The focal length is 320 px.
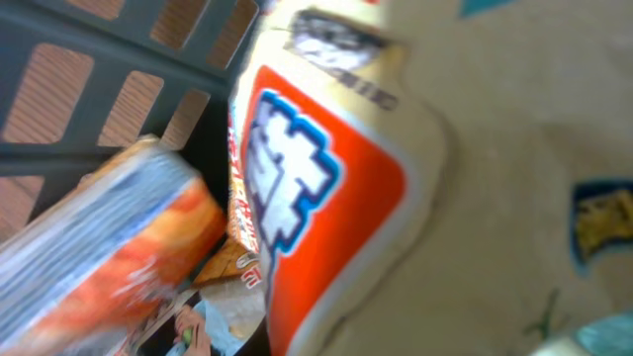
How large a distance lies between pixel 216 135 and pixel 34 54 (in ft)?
0.238

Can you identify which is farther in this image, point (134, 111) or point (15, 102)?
point (134, 111)

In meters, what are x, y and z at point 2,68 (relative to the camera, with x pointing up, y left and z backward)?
(0.023, 0.065, -0.066)

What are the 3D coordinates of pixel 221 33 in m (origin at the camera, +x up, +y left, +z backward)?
(0.049, 0.033, -0.108)

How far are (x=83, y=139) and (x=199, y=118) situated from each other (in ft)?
0.138

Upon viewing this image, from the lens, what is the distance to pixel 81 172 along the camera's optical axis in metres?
0.097

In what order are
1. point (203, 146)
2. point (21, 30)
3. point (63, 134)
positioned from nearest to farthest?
point (21, 30) < point (63, 134) < point (203, 146)

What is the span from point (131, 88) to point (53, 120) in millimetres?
21

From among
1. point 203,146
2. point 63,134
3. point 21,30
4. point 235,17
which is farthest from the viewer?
point 203,146

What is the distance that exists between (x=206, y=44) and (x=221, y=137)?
44 mm

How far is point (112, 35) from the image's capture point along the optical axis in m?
0.079

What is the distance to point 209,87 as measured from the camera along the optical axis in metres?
0.120

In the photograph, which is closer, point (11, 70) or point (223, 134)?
point (11, 70)

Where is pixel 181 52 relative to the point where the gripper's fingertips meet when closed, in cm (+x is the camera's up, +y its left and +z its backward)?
(7.3, 4.2, -0.5)

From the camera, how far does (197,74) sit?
111mm

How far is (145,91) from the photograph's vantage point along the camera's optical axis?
0.098 metres

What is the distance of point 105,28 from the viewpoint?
0.077m

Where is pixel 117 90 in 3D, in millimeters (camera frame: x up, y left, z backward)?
(25, 57, -90)

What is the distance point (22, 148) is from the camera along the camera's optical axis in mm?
78

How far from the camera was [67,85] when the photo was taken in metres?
0.078

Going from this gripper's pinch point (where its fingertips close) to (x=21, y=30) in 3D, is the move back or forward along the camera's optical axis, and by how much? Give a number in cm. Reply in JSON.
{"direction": "back", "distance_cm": 3.1}

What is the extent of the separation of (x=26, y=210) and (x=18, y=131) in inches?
1.07

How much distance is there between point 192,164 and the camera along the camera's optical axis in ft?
0.449

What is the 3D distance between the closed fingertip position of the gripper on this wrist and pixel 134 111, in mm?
78

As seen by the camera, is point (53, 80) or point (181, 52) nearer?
point (53, 80)
